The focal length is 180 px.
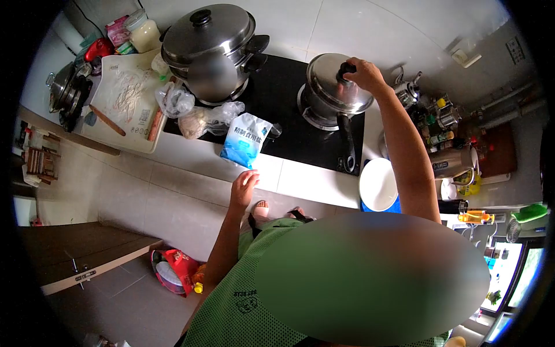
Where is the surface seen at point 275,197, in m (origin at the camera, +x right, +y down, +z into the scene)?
(-0.058, 0.234, 1.309)

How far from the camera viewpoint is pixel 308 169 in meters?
0.579

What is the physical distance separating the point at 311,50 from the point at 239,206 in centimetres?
67.3

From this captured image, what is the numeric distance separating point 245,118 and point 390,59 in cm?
66.5

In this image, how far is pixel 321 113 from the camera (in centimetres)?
51.1

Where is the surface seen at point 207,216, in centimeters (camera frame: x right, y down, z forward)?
(-58.8, 39.0, 125.4)

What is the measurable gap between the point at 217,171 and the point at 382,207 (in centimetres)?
58.9

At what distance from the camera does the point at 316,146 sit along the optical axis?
75.6cm

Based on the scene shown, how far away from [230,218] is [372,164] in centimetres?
47.0

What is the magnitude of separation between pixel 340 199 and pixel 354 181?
0.082 meters

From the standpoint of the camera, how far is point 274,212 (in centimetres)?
130.1

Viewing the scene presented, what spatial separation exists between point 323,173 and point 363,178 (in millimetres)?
133

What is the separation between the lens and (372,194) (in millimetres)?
553

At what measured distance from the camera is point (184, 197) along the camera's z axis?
1.235 metres

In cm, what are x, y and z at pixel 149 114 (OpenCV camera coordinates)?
(-53.1, -20.6, 53.6)

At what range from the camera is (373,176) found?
0.551 meters

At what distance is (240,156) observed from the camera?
1.699 feet

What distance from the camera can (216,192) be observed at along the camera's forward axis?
48.94 inches
